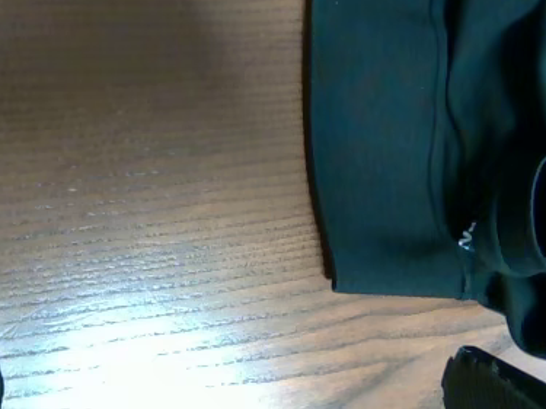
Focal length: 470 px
Which one's nearer, pixel (x=456, y=93) or pixel (x=89, y=76)?
Pixel (x=89, y=76)
Please report the distance between the lens and pixel (x=80, y=230).
Approx. 0.166 m
Seen from the camera, which is farther off, pixel (x=436, y=26) or pixel (x=10, y=38)?
Pixel (x=436, y=26)
Depth to pixel (x=88, y=367), please.
Approx. 0.170 m
how far away is pixel (x=204, y=288) from the camera in this shot
Approx. 0.186 m
How far do you reckon pixel (x=10, y=38) is from pixel (x=204, y=288)?
Approx. 0.115 m
How far is pixel (x=436, y=26) away from pixel (x=80, y=230)?
Approx. 0.170 m
Measure how far pixel (x=88, y=367) and pixel (x=89, y=76) are from each other.
Approx. 0.107 m
